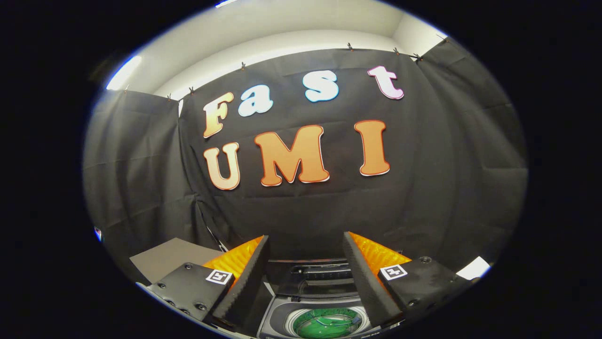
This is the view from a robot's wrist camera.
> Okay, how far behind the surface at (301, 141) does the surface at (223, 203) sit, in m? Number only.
0.21
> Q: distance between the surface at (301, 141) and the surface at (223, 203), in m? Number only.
0.78
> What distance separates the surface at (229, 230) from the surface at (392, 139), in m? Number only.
1.41
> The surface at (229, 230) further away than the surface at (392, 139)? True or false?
true
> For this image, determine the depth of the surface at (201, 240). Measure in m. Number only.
1.01
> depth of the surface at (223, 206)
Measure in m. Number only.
1.03
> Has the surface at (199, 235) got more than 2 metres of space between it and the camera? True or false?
false
